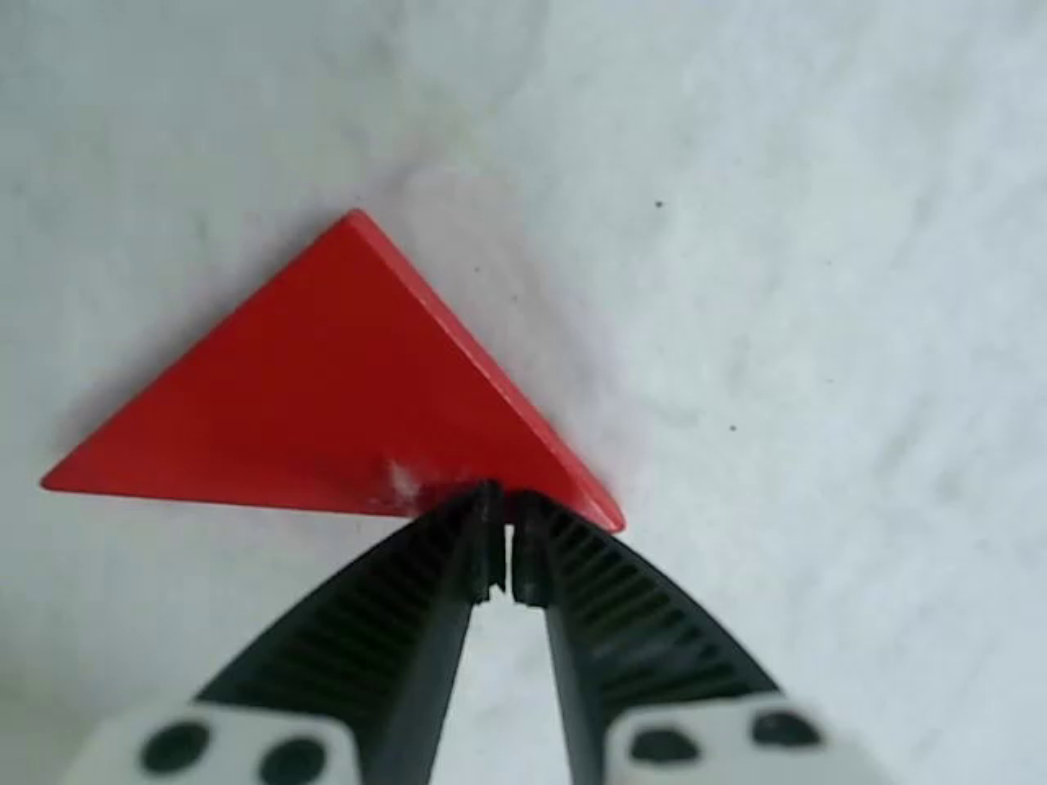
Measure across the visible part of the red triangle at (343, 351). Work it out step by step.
Physical span ≈ 4.8 cm
Edges: (332, 510), (354, 212)
Span in the image = √((354 − 332)² + (510 − 212)²) = 299 px
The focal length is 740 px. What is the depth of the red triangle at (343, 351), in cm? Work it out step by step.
Distance = focal length × physical span ÷ span in the image = 740 × 4.8 ÷ 299 = 11.9 cm
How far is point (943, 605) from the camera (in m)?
0.141
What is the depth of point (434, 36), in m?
0.107
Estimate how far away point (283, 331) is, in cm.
10.9
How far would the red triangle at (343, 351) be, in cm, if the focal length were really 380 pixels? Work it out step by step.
Distance = focal length × physical span ÷ span in the image = 380 × 4.8 ÷ 299 = 6.1 cm
